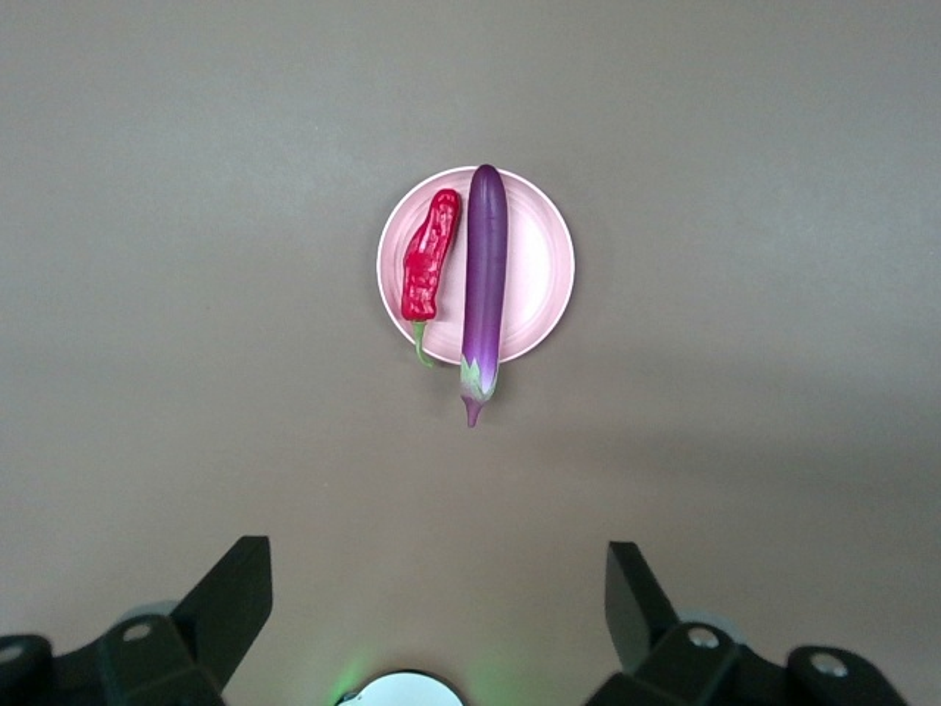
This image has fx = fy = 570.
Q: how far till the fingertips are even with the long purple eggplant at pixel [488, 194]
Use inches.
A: About 15.2 inches.
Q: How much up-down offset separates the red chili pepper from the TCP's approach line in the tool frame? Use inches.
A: Up 4.9 inches.
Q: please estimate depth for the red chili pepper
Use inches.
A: About 22.2 inches.
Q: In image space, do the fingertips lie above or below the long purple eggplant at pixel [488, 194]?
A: Below.
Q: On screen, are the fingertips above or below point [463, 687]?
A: Above.
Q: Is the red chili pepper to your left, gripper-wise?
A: Yes.
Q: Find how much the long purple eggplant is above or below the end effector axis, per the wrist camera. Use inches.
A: Up 7.2 inches.
